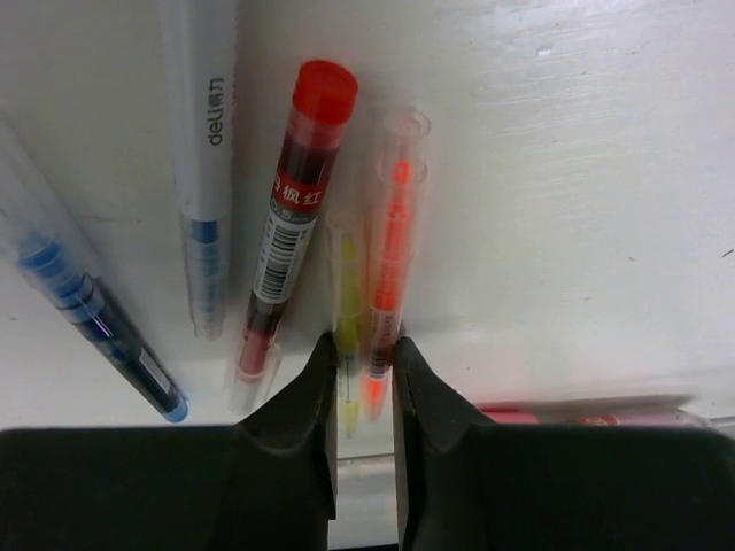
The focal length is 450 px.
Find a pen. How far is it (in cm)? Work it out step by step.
Pixel: (41, 241)
Opposite edges: (47, 298), (95, 267)
Size in the image = √((95 − 47)² + (298 − 267)²) = 57 px
Actual size ≈ 1.2 cm
Depth = focal length × actual size / size in the image = 450 × 1.2 / 57 = 9.5 cm
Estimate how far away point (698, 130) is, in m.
0.084
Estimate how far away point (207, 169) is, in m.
0.079
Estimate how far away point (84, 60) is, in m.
0.065
